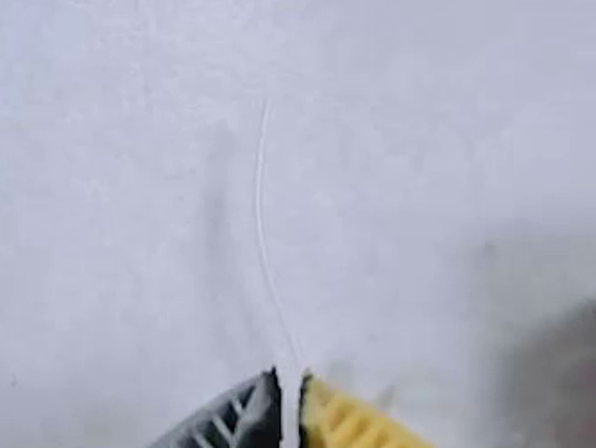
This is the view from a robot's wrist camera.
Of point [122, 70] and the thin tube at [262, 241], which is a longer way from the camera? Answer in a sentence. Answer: Of point [122, 70] and the thin tube at [262, 241], the camera is farther from point [122, 70].
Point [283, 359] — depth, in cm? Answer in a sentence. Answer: Point [283, 359] sits 20.2 centimetres from the camera.
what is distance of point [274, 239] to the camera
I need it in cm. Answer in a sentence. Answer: From where the picture was taken, point [274, 239] is about 22.1 centimetres away.
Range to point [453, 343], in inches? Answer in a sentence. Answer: Point [453, 343] is at a depth of 7.9 inches.
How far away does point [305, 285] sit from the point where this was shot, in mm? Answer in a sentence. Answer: Point [305, 285] has a depth from the camera of 213 millimetres.
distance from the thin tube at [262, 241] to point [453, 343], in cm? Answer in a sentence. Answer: distance from the thin tube at [262, 241] to point [453, 343] is roughly 5.9 centimetres
